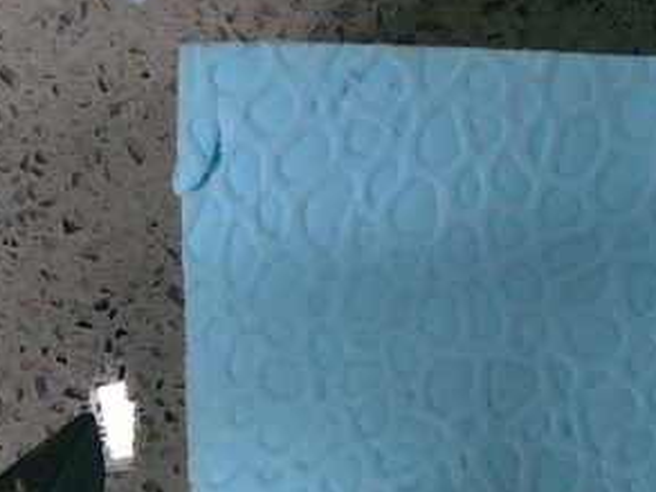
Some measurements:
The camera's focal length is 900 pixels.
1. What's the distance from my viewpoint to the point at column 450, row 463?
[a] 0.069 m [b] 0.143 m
[a] 0.069 m
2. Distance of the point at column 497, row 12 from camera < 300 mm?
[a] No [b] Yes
[b] Yes
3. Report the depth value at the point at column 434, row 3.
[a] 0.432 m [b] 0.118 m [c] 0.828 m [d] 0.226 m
[b] 0.118 m
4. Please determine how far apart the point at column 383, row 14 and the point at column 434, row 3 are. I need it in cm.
0.7 cm.
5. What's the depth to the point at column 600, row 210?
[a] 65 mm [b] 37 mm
[a] 65 mm
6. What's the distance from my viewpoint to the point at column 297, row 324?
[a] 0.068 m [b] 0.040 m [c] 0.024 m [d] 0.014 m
[a] 0.068 m
